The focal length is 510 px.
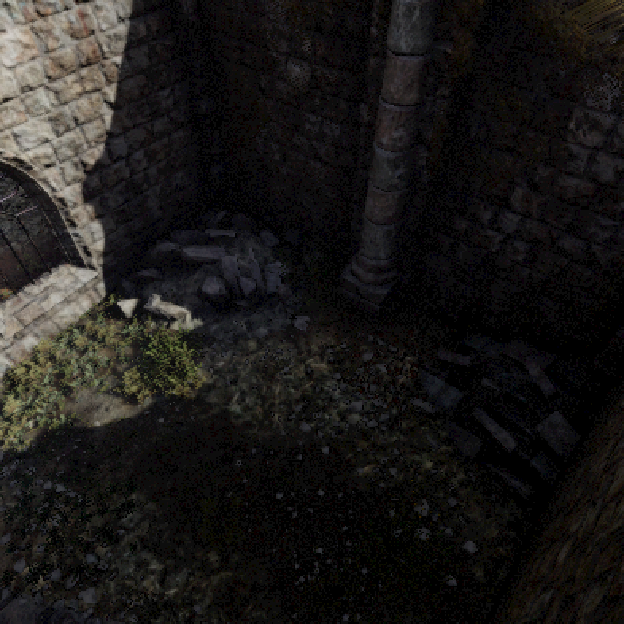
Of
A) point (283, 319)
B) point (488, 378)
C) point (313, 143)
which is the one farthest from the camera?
point (283, 319)

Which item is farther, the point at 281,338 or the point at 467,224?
the point at 281,338

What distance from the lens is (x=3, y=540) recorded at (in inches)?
302

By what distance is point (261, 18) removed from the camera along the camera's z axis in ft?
28.1

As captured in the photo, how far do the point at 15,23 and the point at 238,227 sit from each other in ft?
17.0

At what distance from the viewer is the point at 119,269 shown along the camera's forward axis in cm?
1073

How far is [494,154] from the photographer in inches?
294

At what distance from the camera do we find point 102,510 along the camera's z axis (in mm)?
7908

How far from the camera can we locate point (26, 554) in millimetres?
7552

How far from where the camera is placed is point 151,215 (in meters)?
10.8

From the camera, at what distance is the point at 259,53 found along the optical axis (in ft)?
29.4

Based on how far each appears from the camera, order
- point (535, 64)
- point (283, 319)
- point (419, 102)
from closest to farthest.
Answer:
point (535, 64) < point (419, 102) < point (283, 319)

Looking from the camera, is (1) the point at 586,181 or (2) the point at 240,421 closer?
(1) the point at 586,181

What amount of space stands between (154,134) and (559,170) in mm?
7121

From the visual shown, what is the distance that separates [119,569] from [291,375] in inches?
162

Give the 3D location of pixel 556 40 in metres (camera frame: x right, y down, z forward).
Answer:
(2.92, -3.21, 6.19)

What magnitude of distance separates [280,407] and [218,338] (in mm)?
1980

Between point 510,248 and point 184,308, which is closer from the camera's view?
point 510,248

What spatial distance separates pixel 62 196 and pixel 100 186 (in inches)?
29.6

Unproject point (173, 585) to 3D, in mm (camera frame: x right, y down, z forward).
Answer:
(-2005, 3989, 7205)

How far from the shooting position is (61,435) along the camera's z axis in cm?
877

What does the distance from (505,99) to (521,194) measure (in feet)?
4.51

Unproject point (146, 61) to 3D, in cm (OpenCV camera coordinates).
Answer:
(-281, -426, 912)
